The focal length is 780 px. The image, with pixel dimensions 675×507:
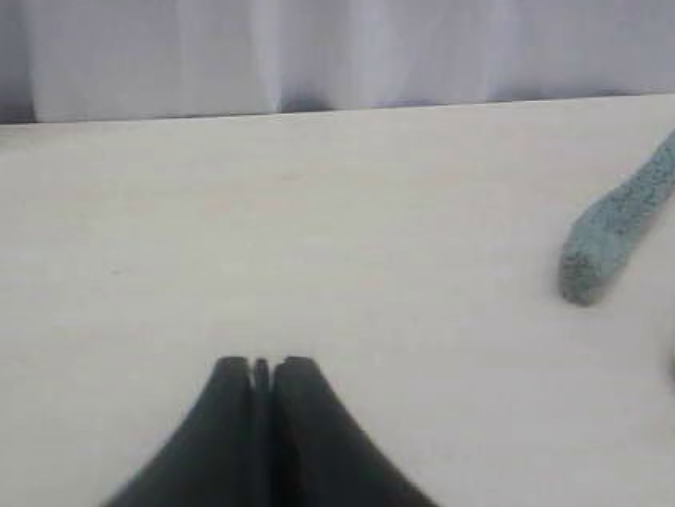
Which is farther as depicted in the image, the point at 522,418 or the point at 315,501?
the point at 522,418

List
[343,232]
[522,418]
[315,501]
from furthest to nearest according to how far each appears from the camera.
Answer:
[343,232]
[522,418]
[315,501]

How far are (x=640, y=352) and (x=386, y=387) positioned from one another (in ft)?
0.425

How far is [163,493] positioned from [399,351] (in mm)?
343

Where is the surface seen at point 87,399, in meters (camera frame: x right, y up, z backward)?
(-0.126, -0.073, -0.390)

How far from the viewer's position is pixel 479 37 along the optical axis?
662 millimetres

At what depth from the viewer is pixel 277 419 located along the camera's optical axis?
101 mm

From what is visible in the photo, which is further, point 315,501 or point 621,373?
point 621,373

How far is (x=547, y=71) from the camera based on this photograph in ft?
2.246

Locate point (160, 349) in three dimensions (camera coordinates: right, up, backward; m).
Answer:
(-0.095, -0.052, -0.419)

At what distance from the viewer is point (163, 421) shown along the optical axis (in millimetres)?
374

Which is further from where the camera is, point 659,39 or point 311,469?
point 659,39

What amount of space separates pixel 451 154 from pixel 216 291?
23.4cm

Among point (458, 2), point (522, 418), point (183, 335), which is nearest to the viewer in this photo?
point (522, 418)

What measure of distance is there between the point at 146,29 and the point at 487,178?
0.977 feet

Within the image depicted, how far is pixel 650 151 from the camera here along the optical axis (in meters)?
0.603

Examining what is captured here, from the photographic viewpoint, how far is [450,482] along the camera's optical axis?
341 mm

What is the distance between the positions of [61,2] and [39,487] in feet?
1.383

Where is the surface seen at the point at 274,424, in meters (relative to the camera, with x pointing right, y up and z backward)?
(-0.008, -0.023, -0.105)

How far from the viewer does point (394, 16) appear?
646 millimetres

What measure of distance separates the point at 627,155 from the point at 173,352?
0.371 m

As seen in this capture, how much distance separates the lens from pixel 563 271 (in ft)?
1.486

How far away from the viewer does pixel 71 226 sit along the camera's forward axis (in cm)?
52.7
